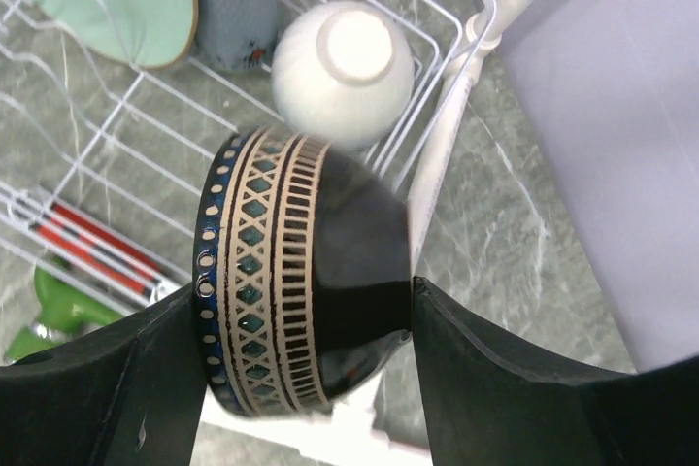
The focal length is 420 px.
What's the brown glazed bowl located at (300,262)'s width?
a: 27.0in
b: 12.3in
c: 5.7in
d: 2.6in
d
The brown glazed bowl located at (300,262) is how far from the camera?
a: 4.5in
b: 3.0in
a
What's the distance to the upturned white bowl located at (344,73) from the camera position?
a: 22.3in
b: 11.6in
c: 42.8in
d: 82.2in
b
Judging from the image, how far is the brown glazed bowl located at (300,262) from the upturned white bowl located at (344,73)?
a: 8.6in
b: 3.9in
a
